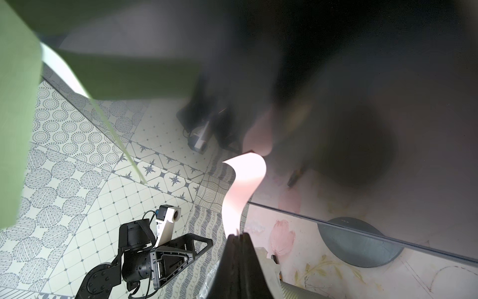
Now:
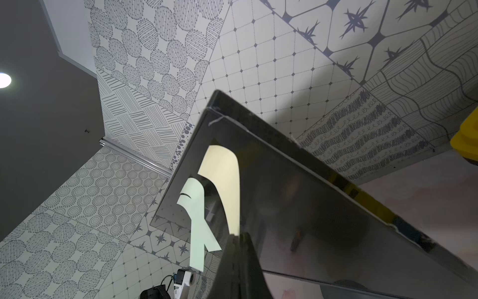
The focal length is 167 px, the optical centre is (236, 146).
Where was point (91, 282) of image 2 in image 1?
[76, 207]
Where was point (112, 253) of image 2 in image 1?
[96, 181]
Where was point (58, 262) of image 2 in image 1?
[34, 188]
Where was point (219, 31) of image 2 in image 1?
out of view
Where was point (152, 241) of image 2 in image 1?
[139, 171]
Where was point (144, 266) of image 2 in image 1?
[132, 195]
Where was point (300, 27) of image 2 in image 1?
out of view
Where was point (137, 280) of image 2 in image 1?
[127, 206]
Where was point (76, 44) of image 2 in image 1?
out of view
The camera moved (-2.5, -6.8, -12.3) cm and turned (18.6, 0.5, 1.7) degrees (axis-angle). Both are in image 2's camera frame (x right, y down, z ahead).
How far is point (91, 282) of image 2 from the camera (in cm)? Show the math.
In image 1: (76, 207)
Lens distortion: small, but non-square pixels can throw off triangulation
Depth by eye ≈ 59.1 cm
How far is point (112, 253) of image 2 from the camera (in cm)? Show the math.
In image 1: (96, 181)
Lens distortion: small, but non-square pixels can throw off triangulation
Depth by eye ≈ 65.3 cm
